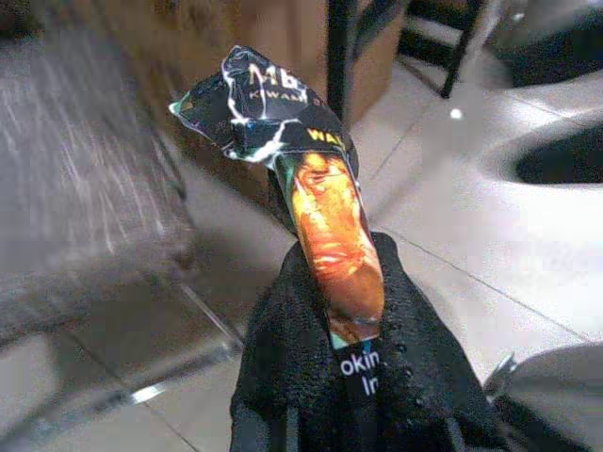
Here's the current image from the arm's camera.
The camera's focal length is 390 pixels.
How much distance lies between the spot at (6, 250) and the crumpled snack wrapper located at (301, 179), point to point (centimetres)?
Somewhere around 37.5 cm.
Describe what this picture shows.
A crumpled printed wrapper is held up by a black gripper above a pale tiled floor, with blurry furniture around it.
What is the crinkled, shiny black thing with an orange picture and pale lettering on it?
It is a crumpled piece of printed packaging.
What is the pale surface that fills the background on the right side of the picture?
It is a tiled floor.
